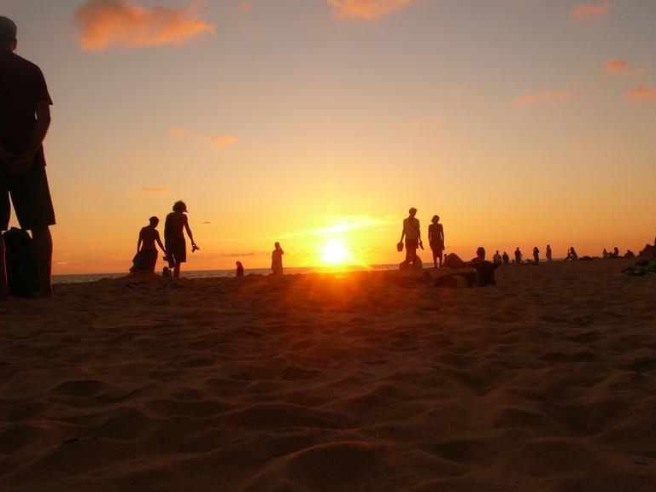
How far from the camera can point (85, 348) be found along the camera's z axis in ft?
10.9

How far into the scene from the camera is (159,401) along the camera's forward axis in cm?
223

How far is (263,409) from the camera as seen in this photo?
2082 mm

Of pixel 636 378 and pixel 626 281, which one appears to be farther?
pixel 626 281

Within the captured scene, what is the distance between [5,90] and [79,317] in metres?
2.12

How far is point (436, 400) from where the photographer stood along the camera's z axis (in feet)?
7.19

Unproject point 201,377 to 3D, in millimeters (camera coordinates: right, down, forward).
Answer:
(-627, 657, 2621)

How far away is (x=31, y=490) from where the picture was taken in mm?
1467

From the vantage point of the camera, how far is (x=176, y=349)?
3.33 metres

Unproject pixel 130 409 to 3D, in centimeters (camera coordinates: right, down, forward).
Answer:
(-78, 65, 211)

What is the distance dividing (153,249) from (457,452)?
10.1 meters

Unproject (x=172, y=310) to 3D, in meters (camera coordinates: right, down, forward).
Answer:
(-1.51, 0.63, 5.16)

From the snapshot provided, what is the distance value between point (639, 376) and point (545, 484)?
141 cm

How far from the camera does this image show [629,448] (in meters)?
1.65

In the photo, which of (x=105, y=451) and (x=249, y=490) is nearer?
(x=249, y=490)

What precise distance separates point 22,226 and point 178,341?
2268mm

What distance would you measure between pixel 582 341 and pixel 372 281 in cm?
619

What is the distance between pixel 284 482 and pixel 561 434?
3.36 ft

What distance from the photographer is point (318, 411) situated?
2067 millimetres

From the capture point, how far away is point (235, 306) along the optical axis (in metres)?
5.51

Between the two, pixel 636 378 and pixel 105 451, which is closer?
pixel 105 451

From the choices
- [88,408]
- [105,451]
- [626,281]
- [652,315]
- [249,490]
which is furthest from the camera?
[626,281]

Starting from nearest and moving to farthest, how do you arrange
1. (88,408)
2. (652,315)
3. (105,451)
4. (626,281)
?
(105,451)
(88,408)
(652,315)
(626,281)
